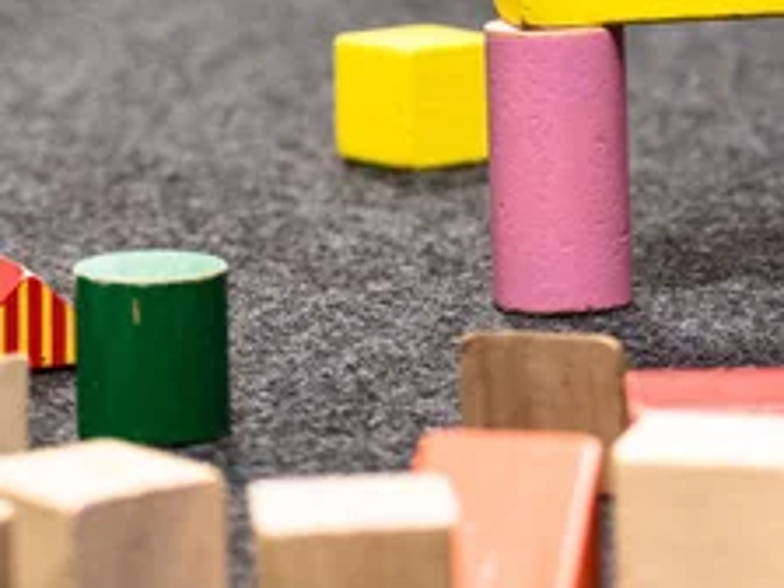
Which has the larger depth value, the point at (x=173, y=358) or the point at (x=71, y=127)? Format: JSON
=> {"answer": "point at (x=71, y=127)"}
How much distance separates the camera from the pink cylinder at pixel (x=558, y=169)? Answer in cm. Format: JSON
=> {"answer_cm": 100.2}
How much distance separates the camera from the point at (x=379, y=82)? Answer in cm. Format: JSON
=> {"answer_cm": 112.9}
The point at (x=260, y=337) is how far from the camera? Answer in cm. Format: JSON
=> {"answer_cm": 99.5}
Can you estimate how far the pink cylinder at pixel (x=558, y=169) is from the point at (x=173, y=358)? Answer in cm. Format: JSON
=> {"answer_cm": 11.0}
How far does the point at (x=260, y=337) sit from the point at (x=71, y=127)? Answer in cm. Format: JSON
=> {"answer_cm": 19.5}
